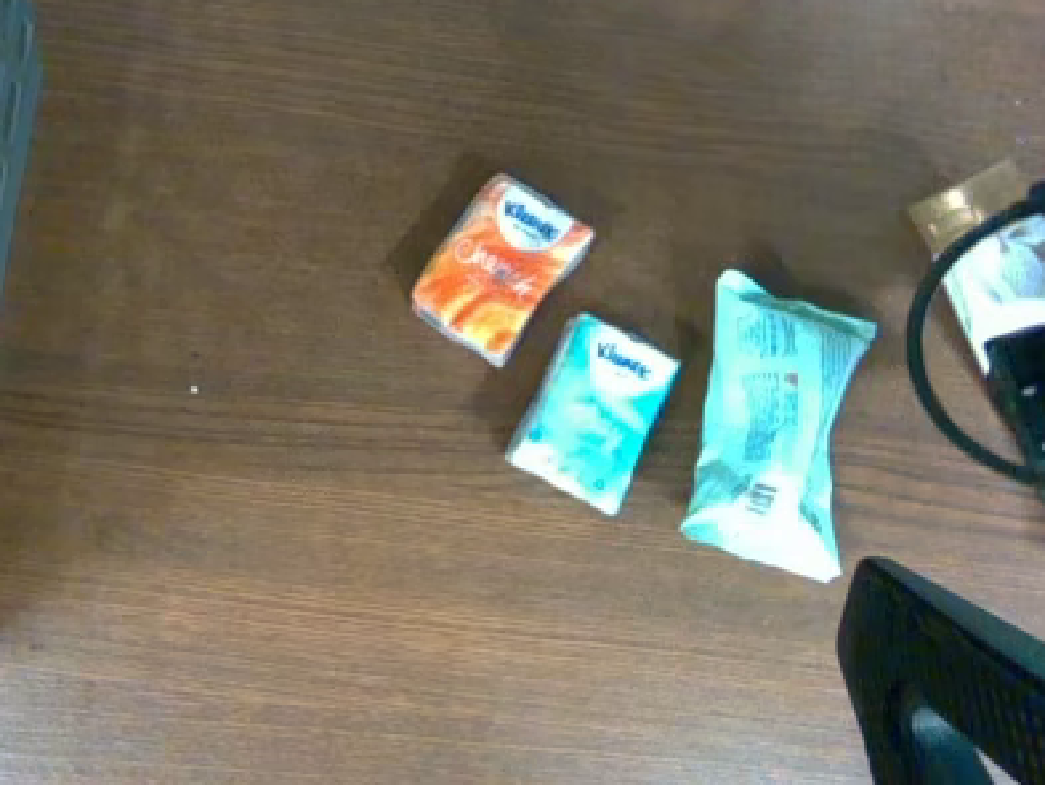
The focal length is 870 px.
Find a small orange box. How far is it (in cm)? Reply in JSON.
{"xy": [511, 251], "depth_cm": 39.5}
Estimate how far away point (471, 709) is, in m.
0.381
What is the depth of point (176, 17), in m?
0.441
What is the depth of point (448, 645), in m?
0.386
